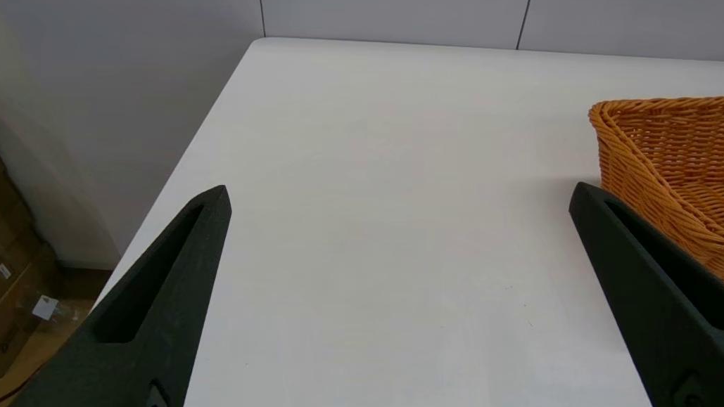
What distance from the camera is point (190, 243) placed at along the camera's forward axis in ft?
0.297

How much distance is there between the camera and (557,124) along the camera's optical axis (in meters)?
0.545

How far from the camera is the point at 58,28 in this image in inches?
28.75

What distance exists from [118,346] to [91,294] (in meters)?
1.311

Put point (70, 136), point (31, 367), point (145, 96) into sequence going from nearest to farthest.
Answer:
1. point (145, 96)
2. point (70, 136)
3. point (31, 367)

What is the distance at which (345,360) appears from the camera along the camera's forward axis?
0.993ft

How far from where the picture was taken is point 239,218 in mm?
405

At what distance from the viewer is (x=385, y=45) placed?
702 mm

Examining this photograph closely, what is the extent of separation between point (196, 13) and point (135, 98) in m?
0.207

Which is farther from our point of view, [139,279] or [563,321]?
[563,321]

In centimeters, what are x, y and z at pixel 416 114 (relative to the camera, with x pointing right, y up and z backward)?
(6.6, 10.7, -54.8)

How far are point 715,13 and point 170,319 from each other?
849 mm

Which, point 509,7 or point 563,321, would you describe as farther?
point 509,7

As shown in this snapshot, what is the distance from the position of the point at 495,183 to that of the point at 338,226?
0.168 meters

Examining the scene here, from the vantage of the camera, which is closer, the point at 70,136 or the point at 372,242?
the point at 372,242

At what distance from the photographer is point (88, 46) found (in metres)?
0.746

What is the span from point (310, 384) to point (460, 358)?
102 millimetres

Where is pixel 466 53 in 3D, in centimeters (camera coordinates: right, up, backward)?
(15.8, 22.5, -68.5)

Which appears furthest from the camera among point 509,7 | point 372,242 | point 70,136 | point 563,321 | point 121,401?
point 70,136

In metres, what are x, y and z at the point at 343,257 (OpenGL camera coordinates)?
(-0.015, -0.045, -0.373)

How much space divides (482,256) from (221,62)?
567 millimetres

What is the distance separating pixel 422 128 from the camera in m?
0.524

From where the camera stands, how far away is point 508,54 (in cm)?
69.1
